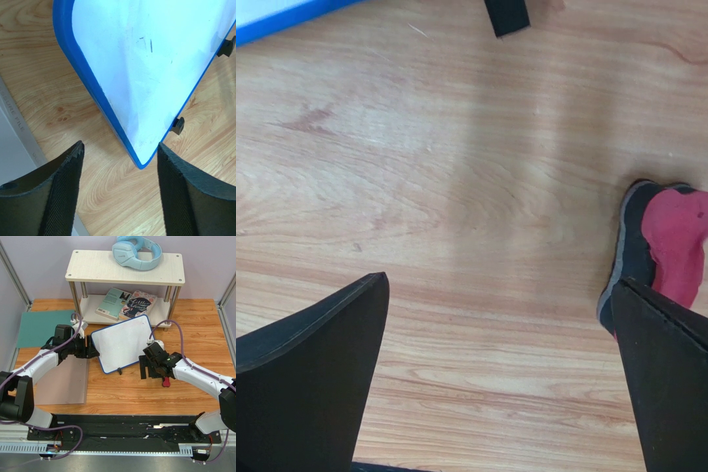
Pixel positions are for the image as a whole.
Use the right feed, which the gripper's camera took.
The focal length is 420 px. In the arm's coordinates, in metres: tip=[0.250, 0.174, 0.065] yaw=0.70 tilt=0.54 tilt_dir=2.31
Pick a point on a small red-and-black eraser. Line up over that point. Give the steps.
Small red-and-black eraser: pixel (670, 246)
Spot straight below the gripper: (501, 233)
Error right in the picture ≈ 0.073 m
Error up in the picture ≈ 0.001 m
Picture right, in the arm's axes = (cos(yaw), sin(yaw)) = (cos(0.70), sin(0.70)) = (0.765, 0.644)
Picture up, in the arm's axes = (-sin(yaw), cos(yaw)) = (-0.644, 0.765)
Move = error right * picture right + error up * picture up = 0.073 * (0.765, 0.644) + 0.001 * (-0.644, 0.765) = (0.055, 0.048) m
Goal = tip + move = (0.250, 0.174) + (0.055, 0.048) = (0.305, 0.222) m
Length of the move = sqrt(0.055^2 + 0.048^2) = 0.073 m
Lined up to begin with (within 0.02 m)? 0.073 >= 0.02, so no
